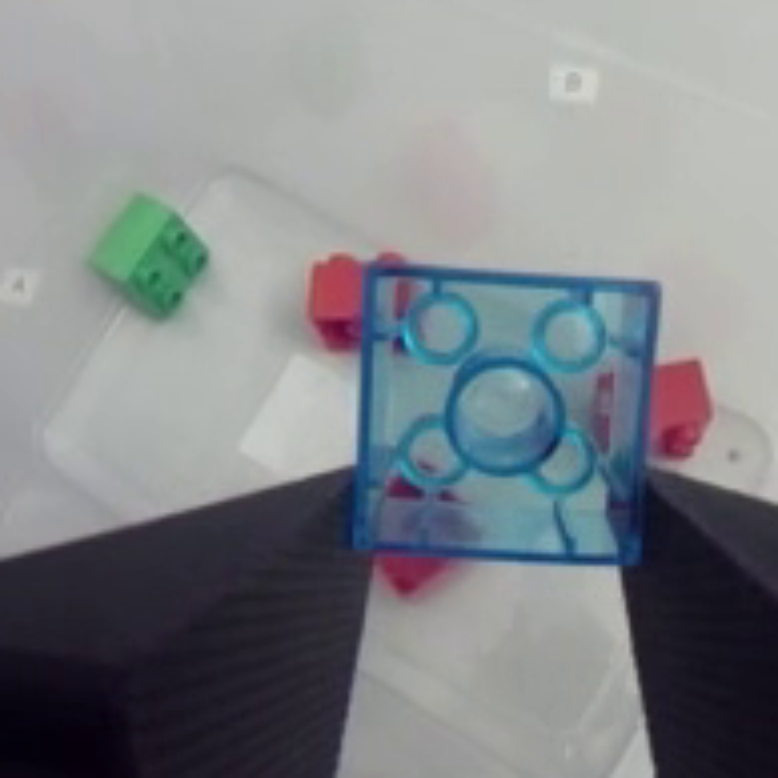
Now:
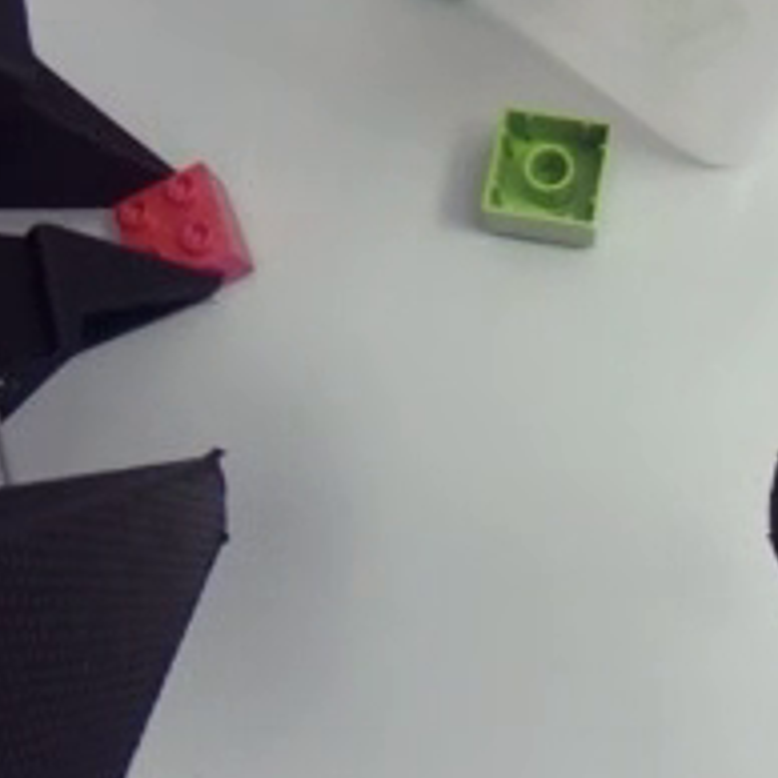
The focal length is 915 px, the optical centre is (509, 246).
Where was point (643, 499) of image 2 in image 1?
out of view
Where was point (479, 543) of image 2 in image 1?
out of view
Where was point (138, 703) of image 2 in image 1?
on the gripper
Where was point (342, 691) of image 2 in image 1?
out of view
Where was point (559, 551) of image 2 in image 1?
out of view
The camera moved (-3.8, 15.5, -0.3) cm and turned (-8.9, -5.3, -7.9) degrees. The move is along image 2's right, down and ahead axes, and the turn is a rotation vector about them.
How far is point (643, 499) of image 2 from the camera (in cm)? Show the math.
Same point in image 1: out of view, so can't triangulate
Depth by eye ≈ 24.2 cm
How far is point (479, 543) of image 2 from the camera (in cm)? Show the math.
Same point in image 1: out of view, so can't triangulate
Depth by eye ≈ 24.2 cm
